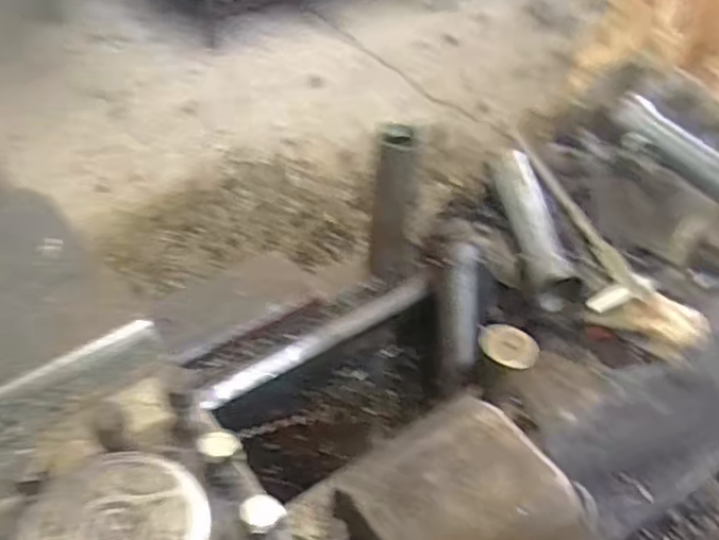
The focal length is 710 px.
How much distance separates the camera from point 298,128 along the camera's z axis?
2.35 meters

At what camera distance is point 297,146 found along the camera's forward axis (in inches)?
91.64

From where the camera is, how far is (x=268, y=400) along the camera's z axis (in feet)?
2.41

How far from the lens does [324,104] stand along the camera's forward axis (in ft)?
7.94

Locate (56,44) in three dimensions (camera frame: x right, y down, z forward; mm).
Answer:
(-1036, -774, 2418)

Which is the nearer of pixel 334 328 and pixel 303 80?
pixel 334 328

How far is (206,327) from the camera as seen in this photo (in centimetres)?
70.2

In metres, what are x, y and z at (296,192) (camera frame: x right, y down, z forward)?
(-0.170, -0.207, 1.899)

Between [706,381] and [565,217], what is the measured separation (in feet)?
0.73

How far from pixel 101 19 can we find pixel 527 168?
7.398ft

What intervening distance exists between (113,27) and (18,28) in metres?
0.32

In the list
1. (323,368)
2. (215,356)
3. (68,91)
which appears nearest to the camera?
(215,356)

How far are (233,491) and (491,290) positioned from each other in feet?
1.47

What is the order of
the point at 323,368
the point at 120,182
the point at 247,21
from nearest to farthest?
the point at 323,368 < the point at 120,182 < the point at 247,21

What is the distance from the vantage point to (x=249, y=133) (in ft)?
7.61

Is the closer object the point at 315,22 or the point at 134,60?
the point at 134,60

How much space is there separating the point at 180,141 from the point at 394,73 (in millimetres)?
809

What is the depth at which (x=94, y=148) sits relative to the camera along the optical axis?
83.50 inches

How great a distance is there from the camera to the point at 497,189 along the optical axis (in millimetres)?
772

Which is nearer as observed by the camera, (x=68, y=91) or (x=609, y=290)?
(x=609, y=290)

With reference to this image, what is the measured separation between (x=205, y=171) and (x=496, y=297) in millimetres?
1483

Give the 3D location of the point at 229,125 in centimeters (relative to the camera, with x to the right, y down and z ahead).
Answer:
(-43.5, -48.1, 235.6)

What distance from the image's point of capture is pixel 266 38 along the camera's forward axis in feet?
8.64
